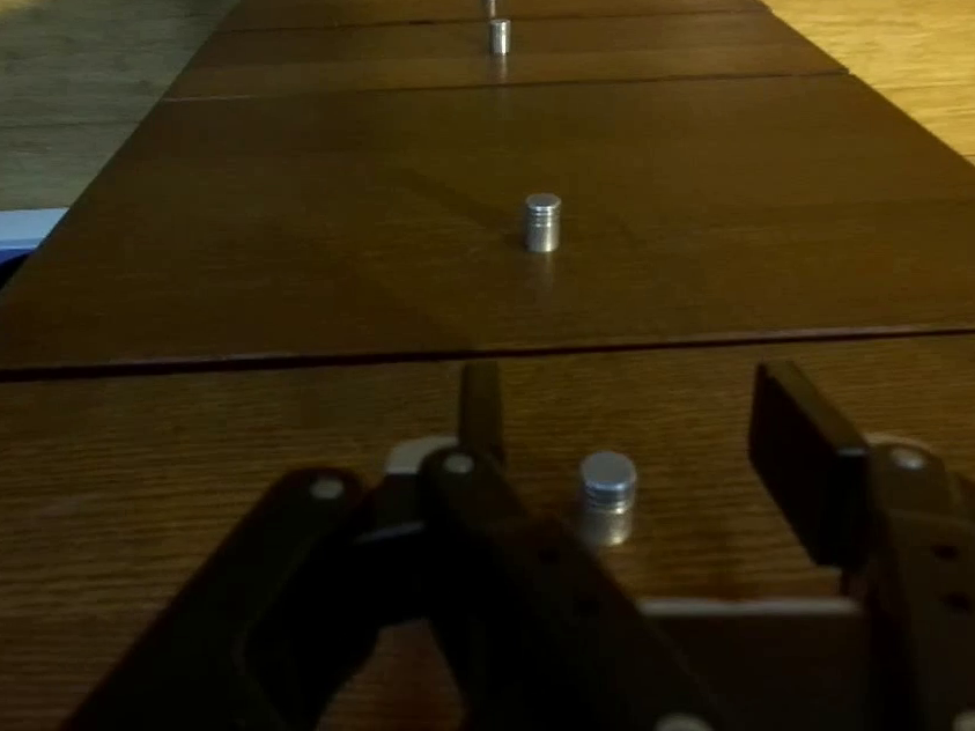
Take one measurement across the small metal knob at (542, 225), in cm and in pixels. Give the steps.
True size ≈ 1.9 cm
Edge pixels: (542, 193), (542, 252)
Size in pixels = 252 − 193 = 59 px
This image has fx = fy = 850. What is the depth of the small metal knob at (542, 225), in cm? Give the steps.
Depth = focal length × true size ÷ size in pixels = 850 × 1.9 ÷ 59 = 27.4 cm
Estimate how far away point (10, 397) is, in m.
0.225
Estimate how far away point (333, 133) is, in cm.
37.6
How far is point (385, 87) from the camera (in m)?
0.428
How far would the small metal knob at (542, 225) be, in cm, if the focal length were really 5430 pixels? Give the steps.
Depth = focal length × true size ÷ size in pixels = 5430 × 1.9 ÷ 59 = 174.9 cm
